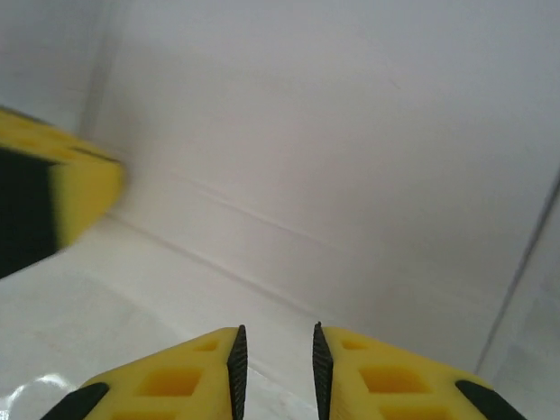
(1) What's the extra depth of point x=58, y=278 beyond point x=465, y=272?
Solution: 2.8 inches more distance.
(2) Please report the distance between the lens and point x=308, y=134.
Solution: Point x=308, y=134 sits about 6.5 inches away.
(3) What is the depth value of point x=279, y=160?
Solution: It's roughly 6.6 inches from the lens.
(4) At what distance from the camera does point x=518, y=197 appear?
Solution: It's 5.3 inches away.
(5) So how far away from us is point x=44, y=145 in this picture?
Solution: Looks like 5.4 inches.
